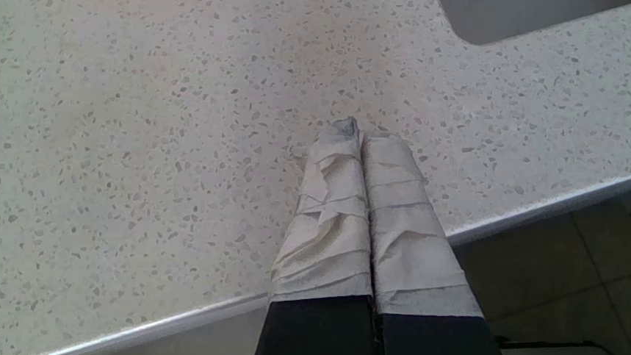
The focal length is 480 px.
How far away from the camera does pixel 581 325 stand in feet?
3.42

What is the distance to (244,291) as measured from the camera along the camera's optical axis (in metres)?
0.23

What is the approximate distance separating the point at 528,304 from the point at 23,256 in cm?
104.8

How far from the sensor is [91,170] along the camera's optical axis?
0.26 meters

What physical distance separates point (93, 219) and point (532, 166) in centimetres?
23.2

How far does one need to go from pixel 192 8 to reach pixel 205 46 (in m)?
0.03

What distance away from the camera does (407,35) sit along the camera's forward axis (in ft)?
0.92

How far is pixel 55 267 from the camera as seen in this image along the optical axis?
0.24 metres

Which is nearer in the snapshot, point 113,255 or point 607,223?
point 113,255

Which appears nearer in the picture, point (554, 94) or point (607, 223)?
point (554, 94)

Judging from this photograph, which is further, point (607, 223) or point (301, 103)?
point (607, 223)

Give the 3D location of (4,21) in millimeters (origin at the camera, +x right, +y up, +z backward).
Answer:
(-193, 97, -289)

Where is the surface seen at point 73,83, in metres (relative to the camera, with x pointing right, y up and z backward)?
(-0.141, 0.055, -0.274)

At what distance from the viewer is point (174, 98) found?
269 millimetres

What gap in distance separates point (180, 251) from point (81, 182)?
2.66 inches

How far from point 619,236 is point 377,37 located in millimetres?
1094

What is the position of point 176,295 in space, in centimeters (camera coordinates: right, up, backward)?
(-6.8, -5.7, -23.4)

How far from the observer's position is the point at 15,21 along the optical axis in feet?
0.95

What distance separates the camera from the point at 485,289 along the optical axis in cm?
106.9

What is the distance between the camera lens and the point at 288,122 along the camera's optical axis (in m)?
0.26

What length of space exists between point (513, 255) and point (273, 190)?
98.9cm
